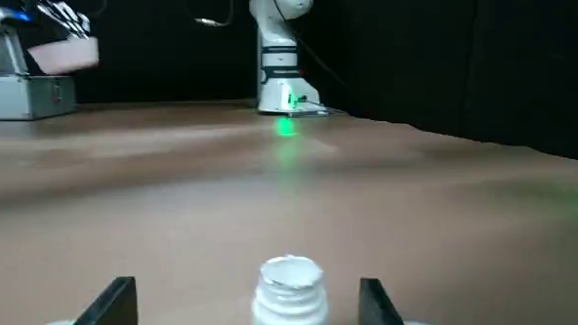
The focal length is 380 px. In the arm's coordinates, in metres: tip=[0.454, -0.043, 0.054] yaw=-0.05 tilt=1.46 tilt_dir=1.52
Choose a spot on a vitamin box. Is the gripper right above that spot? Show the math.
Vitamin box: at (290, 324)
Spot straight below the gripper: (251, 322)
Gap right in the image ≈ 0.016 m
Gap up in the image ≈ -0.006 m
Image right, in the arm's axes = (cos(yaw), sin(yaw)) = (cos(-0.05), sin(-0.05)) = (0.999, -0.050)
Image up, in the arm's axes = (-sin(yaw), cos(yaw)) = (0.050, 0.999)
Move = gap right × image right + gap up × image up = 0.016 × (0.999, -0.050) + (-0.006) × (0.050, 0.999) = (0.016, -0.007) m
New position = tip + move = (0.454, -0.043) + (0.016, -0.007) = (0.470, -0.050) m
Length of the move = √(0.016² + (-0.007)²) = 0.017 m
Lined up (within 0.02 m)? 0.017 < 0.02, so yes
